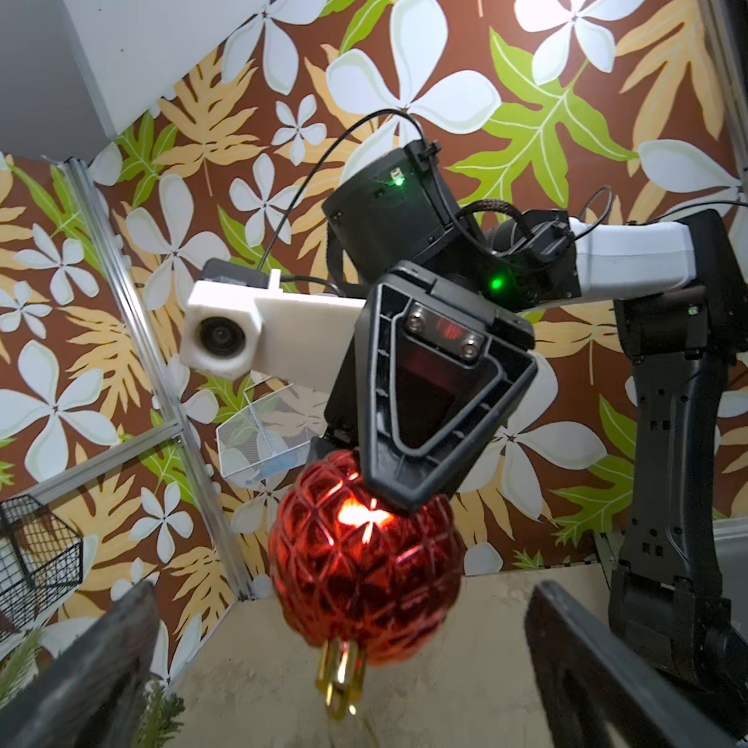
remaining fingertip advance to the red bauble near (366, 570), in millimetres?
6 millimetres.
